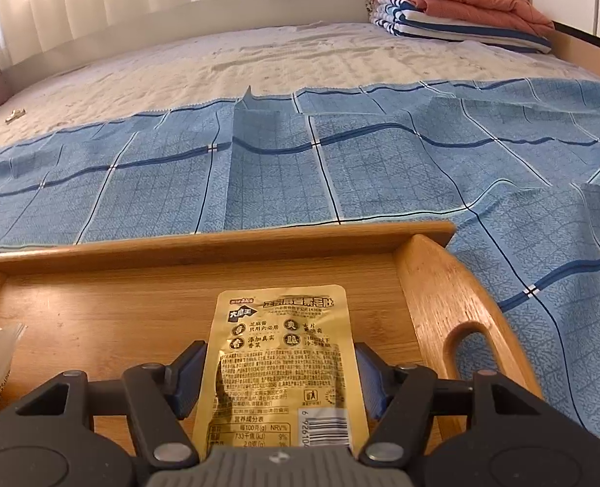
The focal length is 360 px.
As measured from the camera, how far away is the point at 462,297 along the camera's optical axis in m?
0.165

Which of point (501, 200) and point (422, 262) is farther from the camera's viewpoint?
point (501, 200)

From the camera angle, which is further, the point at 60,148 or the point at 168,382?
the point at 60,148

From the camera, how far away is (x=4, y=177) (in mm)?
379

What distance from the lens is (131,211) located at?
0.931 feet

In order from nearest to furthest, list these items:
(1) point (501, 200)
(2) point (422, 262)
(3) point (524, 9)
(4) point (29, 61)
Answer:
(2) point (422, 262), (1) point (501, 200), (3) point (524, 9), (4) point (29, 61)

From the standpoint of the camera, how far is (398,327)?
0.587ft

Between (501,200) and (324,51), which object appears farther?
(324,51)

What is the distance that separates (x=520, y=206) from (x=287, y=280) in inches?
7.04

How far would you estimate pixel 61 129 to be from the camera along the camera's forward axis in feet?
1.644

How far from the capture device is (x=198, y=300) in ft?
0.645

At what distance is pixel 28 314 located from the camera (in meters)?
0.190

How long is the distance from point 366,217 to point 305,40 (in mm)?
806

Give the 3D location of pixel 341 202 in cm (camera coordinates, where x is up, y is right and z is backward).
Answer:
(3.1, 3.2, -27.9)

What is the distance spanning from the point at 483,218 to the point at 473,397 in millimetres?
199

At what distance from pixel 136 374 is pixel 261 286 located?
122 millimetres

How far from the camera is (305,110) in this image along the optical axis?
1.425ft

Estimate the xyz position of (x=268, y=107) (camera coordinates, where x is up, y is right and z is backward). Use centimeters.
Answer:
(17.8, -3.9, -45.2)

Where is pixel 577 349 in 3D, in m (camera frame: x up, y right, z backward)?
(-0.056, 0.157, -0.154)

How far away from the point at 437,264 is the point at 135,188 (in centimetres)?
25.8

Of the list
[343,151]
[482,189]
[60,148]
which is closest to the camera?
[482,189]

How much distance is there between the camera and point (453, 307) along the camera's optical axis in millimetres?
166

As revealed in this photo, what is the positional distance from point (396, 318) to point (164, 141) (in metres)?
0.284
